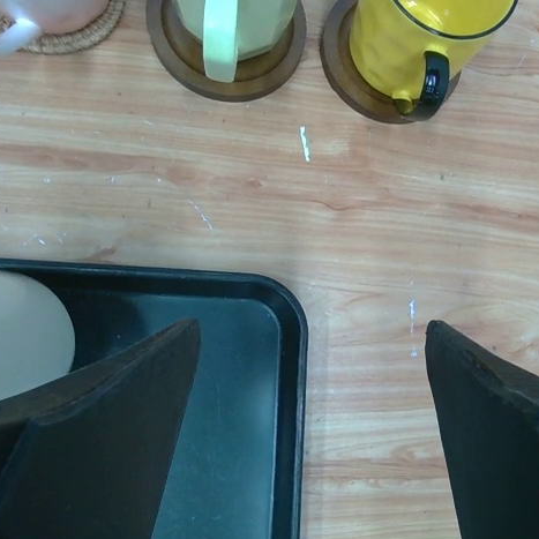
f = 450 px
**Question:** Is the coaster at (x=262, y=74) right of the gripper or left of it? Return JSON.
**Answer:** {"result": "left"}

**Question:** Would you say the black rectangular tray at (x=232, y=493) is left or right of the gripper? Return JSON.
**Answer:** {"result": "left"}

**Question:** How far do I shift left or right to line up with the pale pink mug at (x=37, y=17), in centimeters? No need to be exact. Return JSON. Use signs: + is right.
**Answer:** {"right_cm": -17}

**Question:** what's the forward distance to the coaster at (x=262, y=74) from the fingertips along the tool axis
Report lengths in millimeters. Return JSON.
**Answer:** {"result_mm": 227}

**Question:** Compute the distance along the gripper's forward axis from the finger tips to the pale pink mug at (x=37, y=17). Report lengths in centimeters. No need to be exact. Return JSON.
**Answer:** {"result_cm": 21}

